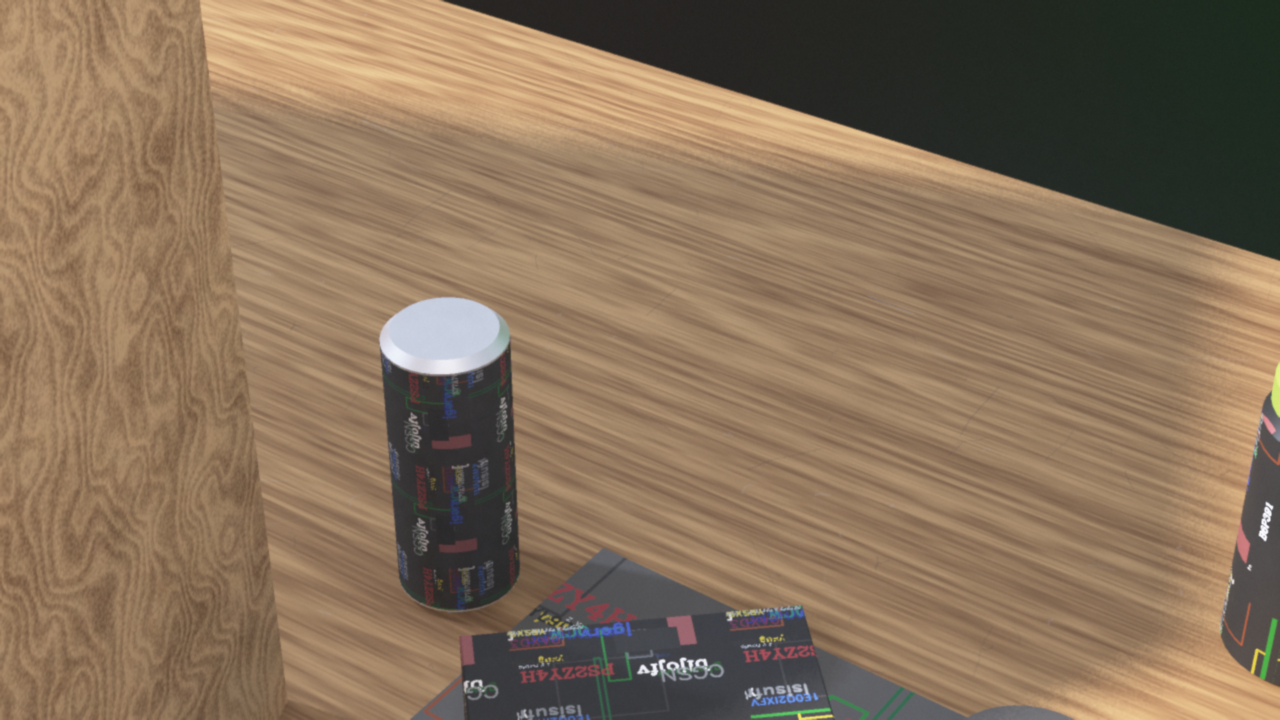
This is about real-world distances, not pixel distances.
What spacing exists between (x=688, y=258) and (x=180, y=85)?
0.50 meters

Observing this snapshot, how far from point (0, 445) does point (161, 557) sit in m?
0.14

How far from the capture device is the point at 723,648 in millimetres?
856

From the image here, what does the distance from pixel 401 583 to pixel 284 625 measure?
0.175 feet

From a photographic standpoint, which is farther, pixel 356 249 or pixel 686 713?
pixel 356 249

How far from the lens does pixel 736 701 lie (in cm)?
83.3

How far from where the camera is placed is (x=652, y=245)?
4.018ft

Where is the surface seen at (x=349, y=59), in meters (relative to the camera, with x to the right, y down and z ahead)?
(-0.178, -0.185, 1.399)

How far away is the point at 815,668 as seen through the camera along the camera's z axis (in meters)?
0.85

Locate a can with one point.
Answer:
(451, 453)

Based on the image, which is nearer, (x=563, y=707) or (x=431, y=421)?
(x=563, y=707)

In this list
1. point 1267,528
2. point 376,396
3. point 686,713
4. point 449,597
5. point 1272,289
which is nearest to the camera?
point 686,713

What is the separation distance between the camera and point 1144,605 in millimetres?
987

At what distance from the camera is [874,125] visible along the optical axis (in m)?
2.76

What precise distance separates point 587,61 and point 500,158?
4.98 inches

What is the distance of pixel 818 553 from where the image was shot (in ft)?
3.33

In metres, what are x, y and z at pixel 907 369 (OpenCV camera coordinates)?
(0.133, 0.005, 1.131)

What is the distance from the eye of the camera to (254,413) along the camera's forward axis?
1.10 m
